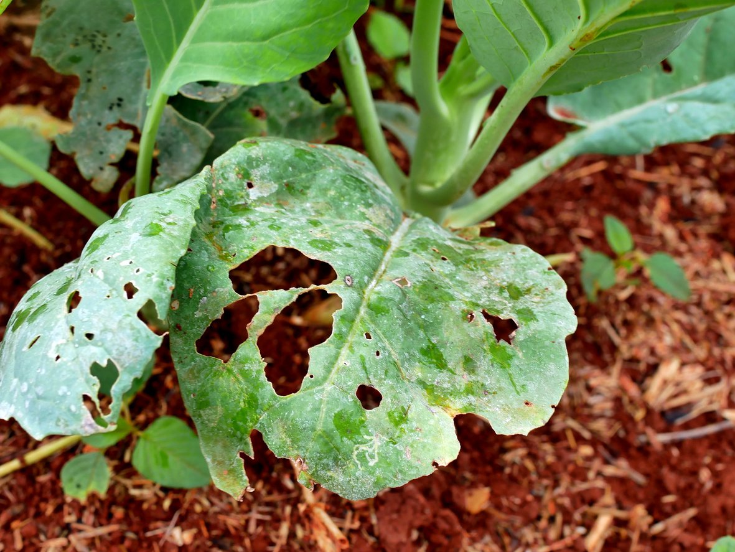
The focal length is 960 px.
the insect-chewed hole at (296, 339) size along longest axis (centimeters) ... 4.6
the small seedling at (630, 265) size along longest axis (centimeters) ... 5.1
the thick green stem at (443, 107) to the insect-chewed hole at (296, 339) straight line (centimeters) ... 11.7
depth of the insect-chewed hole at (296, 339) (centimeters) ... 41.5
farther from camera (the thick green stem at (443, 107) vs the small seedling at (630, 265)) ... small seedling
